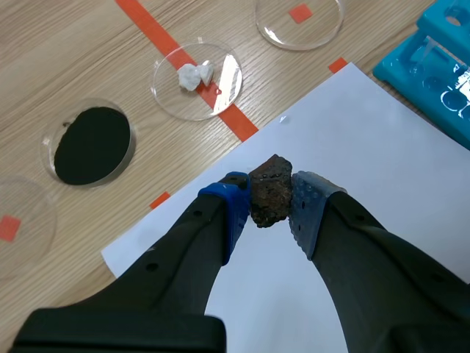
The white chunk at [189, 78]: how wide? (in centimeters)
2.2 cm
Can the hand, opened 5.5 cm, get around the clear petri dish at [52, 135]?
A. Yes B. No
B
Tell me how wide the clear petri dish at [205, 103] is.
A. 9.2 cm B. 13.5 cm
A
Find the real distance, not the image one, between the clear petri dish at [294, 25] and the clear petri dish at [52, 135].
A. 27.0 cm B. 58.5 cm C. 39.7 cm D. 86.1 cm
A
